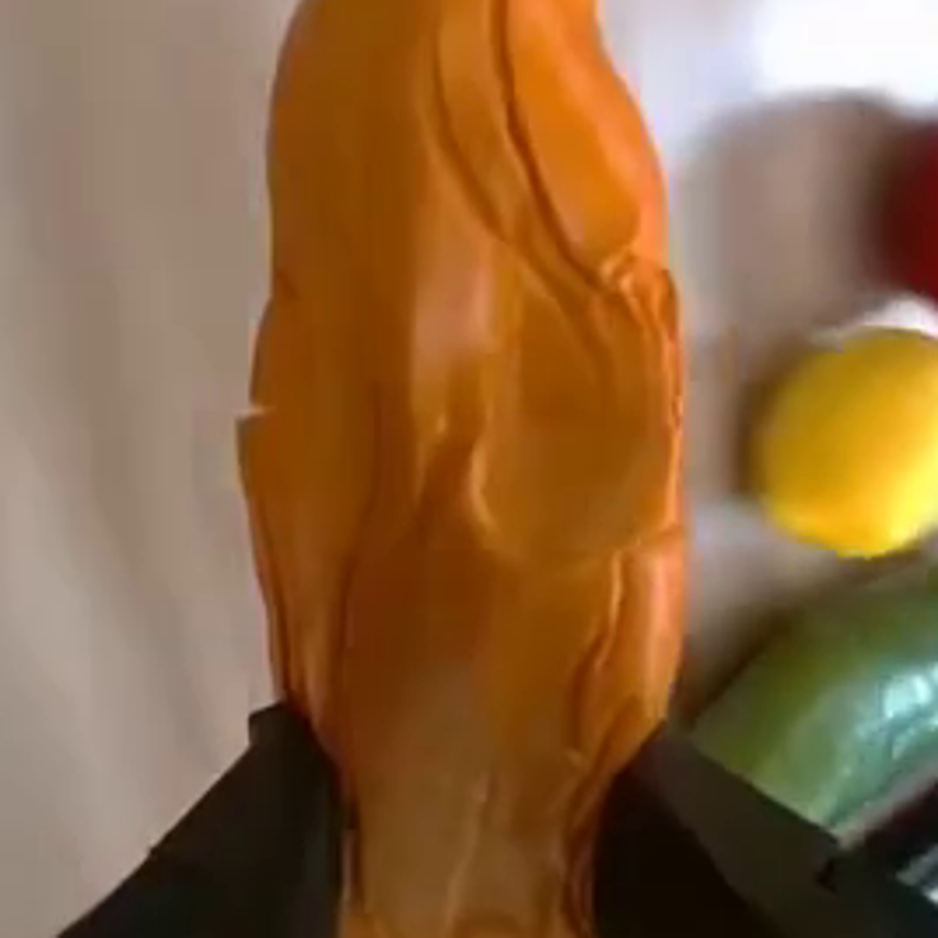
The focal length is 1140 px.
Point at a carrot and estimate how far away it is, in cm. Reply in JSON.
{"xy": [474, 491], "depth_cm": 8.6}
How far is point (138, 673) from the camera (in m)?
0.23
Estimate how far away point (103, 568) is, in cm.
21.9
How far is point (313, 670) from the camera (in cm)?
9.4
